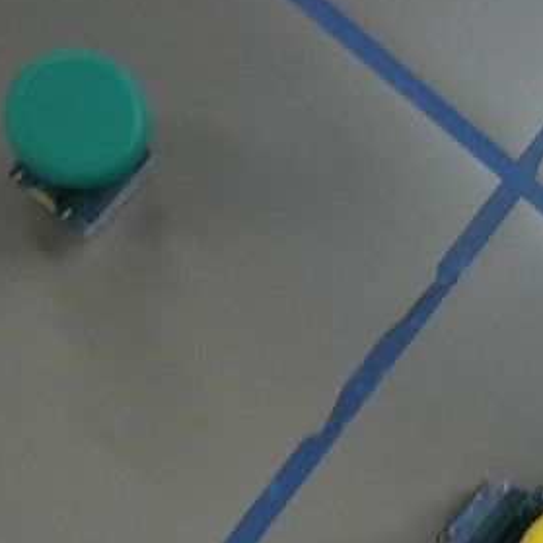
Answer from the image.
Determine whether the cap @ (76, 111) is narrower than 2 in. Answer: yep
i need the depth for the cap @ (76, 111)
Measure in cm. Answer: 24.4 cm
